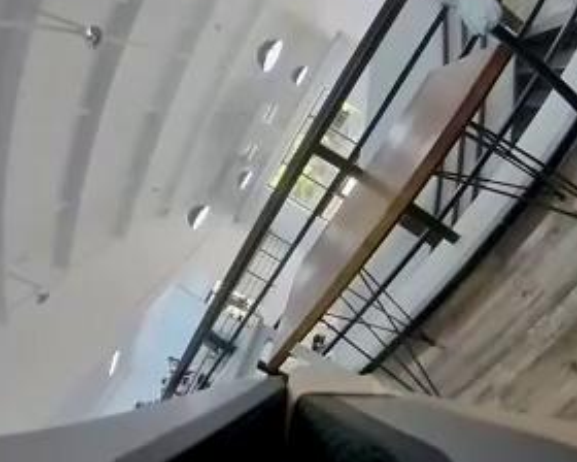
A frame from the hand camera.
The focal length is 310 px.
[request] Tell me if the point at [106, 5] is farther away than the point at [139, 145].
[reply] no
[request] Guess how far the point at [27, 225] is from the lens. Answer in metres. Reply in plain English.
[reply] The distance from the camera to the point at [27, 225] is 3.17 metres.
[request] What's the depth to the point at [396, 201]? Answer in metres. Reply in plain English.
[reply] The camera sees the point at [396, 201] at a depth of 0.63 metres.
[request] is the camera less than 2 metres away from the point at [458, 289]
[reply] yes
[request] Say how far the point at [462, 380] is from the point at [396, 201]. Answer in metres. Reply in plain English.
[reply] Straight-line distance, the point at [462, 380] to the point at [396, 201]: 0.89 metres.
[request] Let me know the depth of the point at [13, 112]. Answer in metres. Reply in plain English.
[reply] The point at [13, 112] appears at a camera distance of 2.28 metres.
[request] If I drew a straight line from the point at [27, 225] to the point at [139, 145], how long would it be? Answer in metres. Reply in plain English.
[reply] The segment joining the point at [27, 225] and the point at [139, 145] has a length of 2.04 metres.
